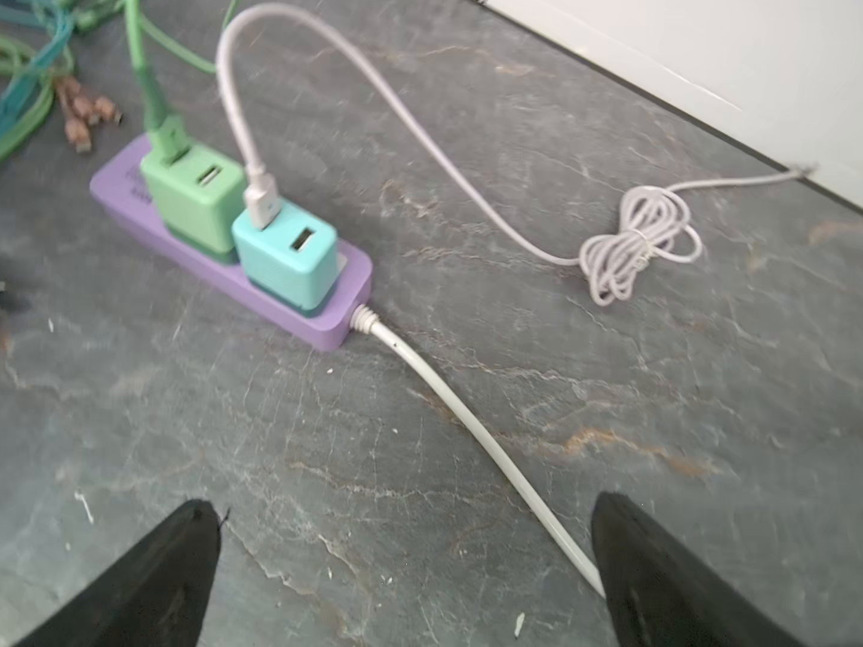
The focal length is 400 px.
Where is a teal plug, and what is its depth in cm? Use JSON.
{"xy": [287, 255], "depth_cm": 16.8}
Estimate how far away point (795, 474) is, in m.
0.231
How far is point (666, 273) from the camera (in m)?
0.281
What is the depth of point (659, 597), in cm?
7.1
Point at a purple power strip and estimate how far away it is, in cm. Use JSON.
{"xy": [120, 193], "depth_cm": 22.0}
